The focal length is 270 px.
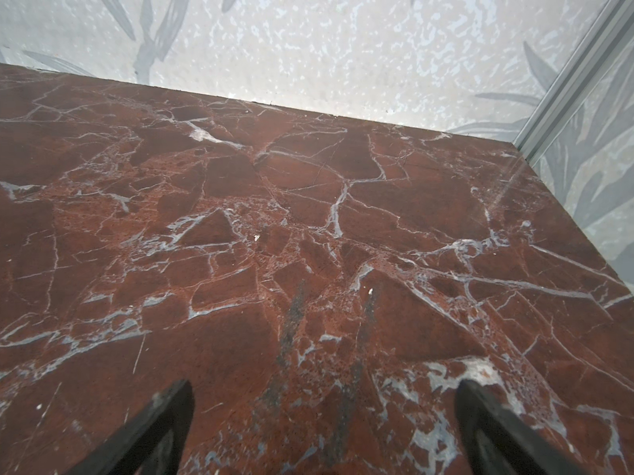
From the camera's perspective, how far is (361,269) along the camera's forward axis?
22.0 centimetres

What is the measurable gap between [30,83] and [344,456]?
1.712ft

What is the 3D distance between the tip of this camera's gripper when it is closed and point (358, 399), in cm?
7.9

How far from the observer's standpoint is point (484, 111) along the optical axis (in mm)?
408

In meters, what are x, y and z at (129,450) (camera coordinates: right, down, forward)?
(-0.045, 0.048, 0.065)

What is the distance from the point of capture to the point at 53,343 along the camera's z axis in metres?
0.16

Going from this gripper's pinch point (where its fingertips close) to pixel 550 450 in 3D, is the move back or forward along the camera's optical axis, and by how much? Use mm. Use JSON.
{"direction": "back", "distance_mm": 32}

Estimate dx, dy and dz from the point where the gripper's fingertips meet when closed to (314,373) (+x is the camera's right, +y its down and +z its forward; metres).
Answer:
(-0.002, 0.027, 0.071)

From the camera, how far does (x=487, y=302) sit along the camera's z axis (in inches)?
8.44

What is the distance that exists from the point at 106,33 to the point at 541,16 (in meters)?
0.57

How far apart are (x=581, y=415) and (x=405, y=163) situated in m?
0.26

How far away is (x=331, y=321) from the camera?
0.616ft

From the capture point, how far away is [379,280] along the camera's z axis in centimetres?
21.5

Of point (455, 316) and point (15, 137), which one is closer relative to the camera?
point (455, 316)

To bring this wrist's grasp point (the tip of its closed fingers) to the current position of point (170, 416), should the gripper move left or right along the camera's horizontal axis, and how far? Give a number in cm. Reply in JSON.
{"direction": "left", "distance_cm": 4.5}

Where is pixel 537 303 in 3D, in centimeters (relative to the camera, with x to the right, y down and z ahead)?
(18.4, 5.2, 21.9)

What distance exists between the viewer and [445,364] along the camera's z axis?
0.18 m

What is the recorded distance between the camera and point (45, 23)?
370mm

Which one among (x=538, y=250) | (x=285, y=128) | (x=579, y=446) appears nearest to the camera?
(x=579, y=446)

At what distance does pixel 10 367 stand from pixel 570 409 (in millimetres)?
335

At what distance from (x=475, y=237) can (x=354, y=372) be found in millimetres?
181

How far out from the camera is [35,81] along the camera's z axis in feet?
1.15

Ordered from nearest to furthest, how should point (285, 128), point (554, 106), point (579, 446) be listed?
1. point (579, 446)
2. point (285, 128)
3. point (554, 106)

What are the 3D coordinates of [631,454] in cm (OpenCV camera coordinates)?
(18.9, 12.2, 15.6)

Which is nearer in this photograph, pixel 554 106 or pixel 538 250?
pixel 538 250

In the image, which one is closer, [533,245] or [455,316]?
[455,316]
